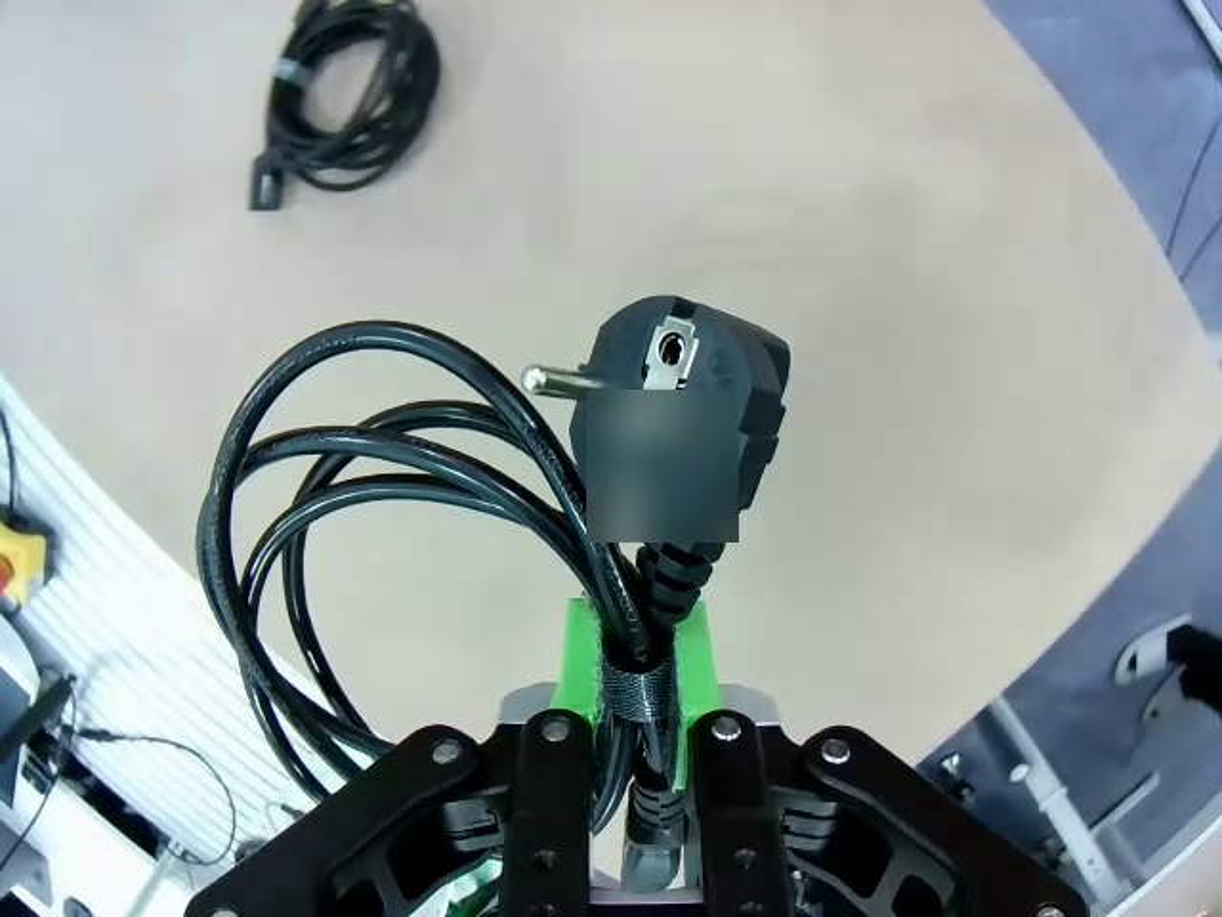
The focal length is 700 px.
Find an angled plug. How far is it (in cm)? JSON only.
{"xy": [684, 411], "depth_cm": 10.3}
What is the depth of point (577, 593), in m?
0.404
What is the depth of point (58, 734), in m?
0.604
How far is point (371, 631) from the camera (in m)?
0.415
